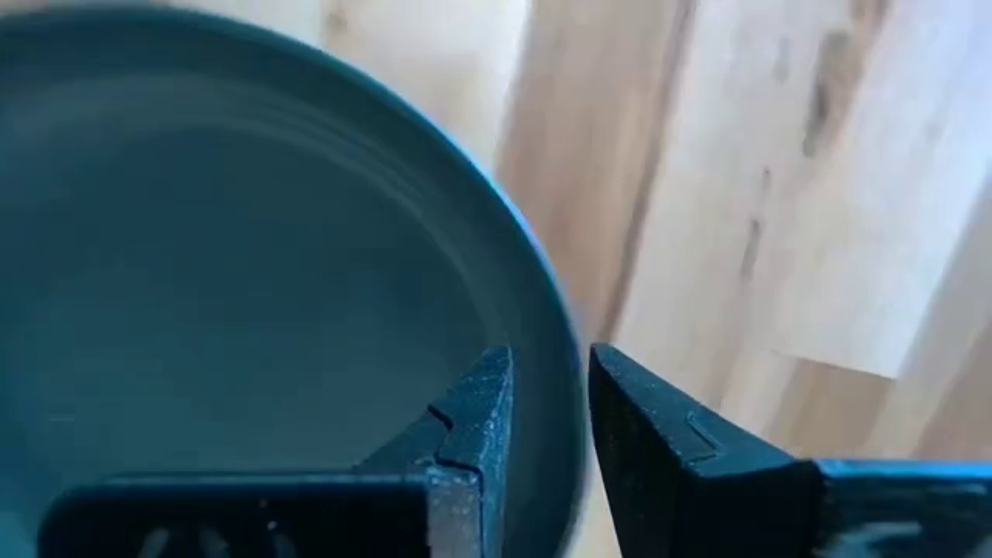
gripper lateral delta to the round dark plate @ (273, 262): 7.1 cm left
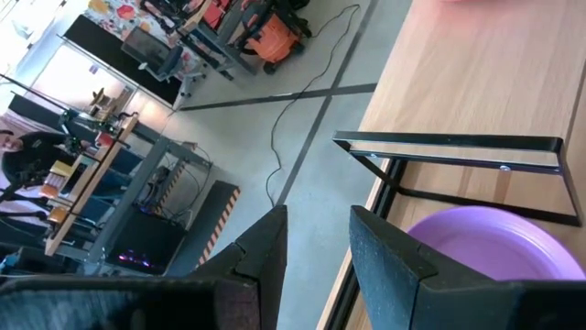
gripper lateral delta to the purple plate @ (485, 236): 21.4 cm right
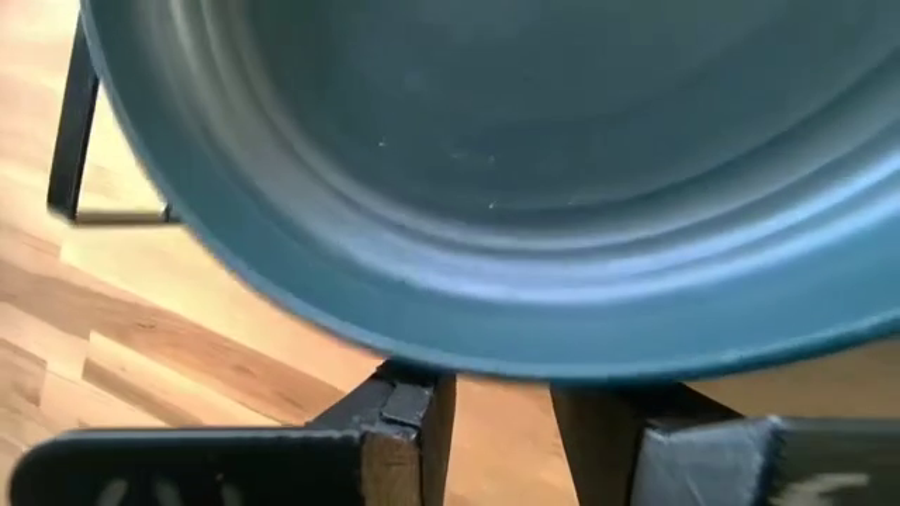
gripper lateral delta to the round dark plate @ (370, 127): 3.4 cm left
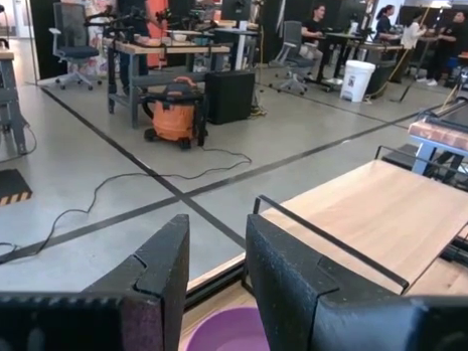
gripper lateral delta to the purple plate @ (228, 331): 4.0 cm right
